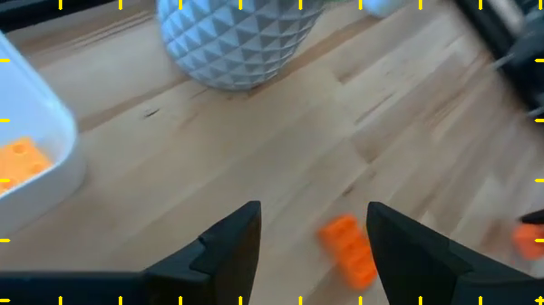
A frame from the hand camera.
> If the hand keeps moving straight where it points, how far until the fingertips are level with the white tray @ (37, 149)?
0.092 m.
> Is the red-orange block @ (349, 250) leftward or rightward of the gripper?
Right.
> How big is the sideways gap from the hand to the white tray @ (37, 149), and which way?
Left by 0.183 m.
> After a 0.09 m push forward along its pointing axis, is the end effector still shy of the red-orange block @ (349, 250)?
Yep.
